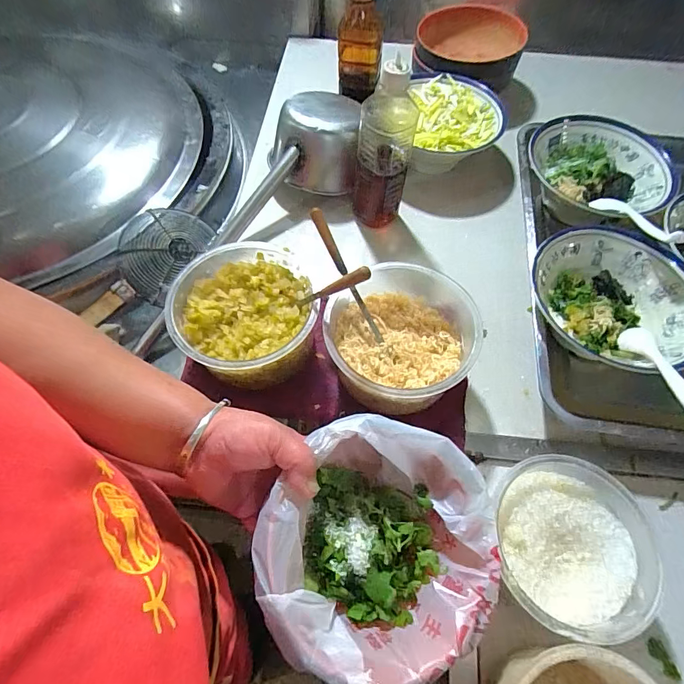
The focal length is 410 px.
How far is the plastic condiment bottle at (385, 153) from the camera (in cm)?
51.7
